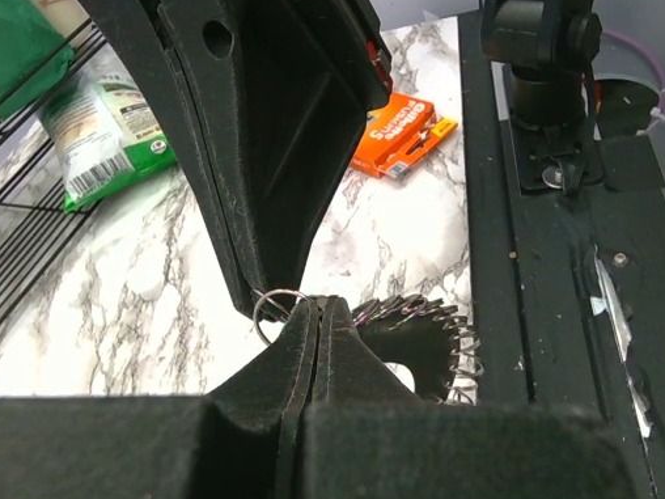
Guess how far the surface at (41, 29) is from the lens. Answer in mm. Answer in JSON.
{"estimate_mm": 562}
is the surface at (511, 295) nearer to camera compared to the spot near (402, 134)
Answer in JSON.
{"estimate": true}
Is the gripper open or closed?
Closed, fingertips together
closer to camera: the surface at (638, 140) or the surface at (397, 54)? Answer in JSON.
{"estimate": "surface at (638, 140)"}
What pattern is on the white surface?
Grey-brown marble veining
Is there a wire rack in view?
Yes, a black wire rack is at the left.
